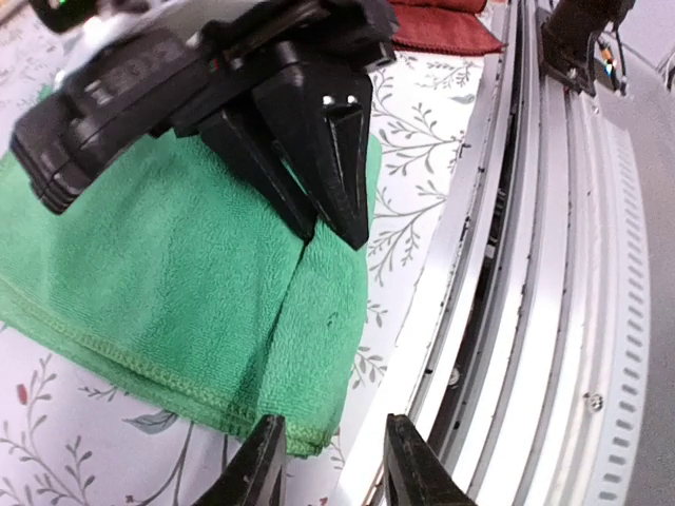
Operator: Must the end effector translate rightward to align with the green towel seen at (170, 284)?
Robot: No
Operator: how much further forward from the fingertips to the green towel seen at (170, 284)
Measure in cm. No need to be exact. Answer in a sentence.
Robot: Measured along the approach axis, the fingertips are short of the green towel seen at (170, 284) by 6 cm.
